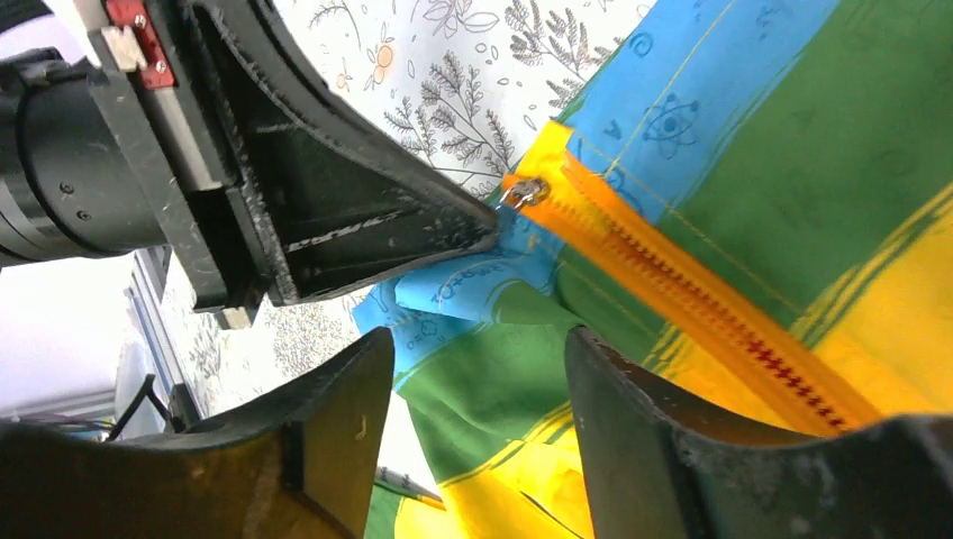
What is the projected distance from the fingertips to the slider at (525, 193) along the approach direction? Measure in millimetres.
About 63 mm.

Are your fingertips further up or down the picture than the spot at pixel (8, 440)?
The fingertips are further up in the picture.

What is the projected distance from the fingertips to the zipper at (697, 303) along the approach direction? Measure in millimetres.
About 7 mm.

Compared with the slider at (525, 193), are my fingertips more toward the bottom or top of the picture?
The fingertips are nearer the bottom of the picture than the slider at (525, 193).

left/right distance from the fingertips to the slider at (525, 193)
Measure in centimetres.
Probably 1.8 cm to the right.

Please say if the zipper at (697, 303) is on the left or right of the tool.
Looks like right.

